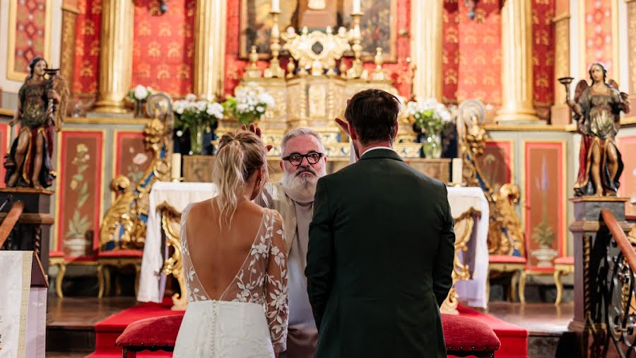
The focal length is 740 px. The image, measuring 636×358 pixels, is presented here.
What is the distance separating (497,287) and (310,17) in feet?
11.6

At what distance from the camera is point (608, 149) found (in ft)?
18.1

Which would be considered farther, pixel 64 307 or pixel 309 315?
pixel 64 307

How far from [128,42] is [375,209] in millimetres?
6692

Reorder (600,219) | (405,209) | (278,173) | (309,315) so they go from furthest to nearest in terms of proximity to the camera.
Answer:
(278,173) > (600,219) > (309,315) > (405,209)

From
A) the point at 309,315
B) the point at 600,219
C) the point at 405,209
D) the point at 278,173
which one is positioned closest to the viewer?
the point at 405,209

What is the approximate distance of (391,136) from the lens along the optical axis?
2.23 meters

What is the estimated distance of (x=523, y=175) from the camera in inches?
308

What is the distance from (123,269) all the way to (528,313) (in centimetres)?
386

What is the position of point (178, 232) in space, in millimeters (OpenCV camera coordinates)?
(-1084, 414, 5711)

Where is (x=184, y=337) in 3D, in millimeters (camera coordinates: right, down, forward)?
(-437, 521, 2414)

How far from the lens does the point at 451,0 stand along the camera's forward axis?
851cm

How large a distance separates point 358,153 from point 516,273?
17.9ft

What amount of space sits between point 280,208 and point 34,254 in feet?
5.62

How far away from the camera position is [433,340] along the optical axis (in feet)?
6.94

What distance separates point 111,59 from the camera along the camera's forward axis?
805 cm

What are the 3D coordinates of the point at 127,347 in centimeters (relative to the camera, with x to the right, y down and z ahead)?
(-88, 78, 342)

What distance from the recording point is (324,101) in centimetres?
775

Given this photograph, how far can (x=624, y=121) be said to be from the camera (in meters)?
7.48

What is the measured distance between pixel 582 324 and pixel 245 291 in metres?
3.58

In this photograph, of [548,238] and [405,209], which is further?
[548,238]

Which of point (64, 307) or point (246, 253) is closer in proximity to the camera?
point (246, 253)

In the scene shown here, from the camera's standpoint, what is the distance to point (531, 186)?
7.81 meters
